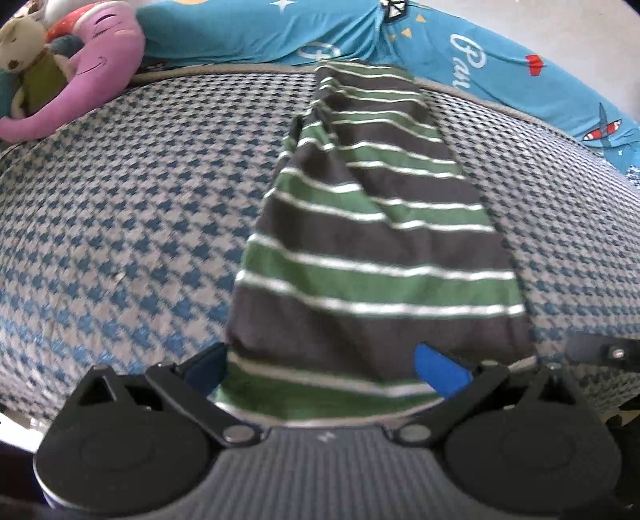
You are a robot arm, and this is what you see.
Which is the closer of the two, the houndstooth bed cover located at <120, 224> or point <128, 309>?
Answer: Point <128, 309>.
Which is the closer of the two, point <569, 182> or point <263, 381>?
Answer: Point <263, 381>.
Which is the closer of the two, point <381, 189> or point <495, 94>?
Answer: Point <381, 189>.
Which is the closer of the two, point <496, 223> or point <301, 253>?
Answer: Point <301, 253>.
what is distance between the houndstooth bed cover located at <120, 224> and point <381, 189>
No need to be exact. Don't use digits.
Answer: Twenty-two centimetres.
